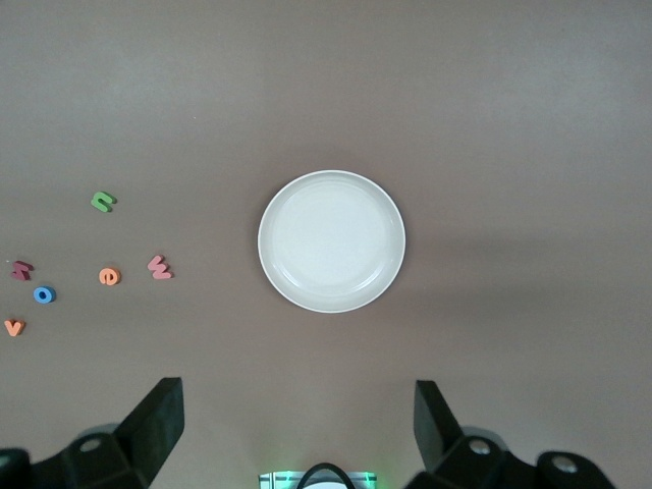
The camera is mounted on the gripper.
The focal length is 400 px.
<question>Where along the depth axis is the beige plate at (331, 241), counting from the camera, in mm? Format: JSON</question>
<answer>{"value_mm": 552}</answer>
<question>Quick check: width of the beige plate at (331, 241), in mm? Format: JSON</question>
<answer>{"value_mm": 201}</answer>
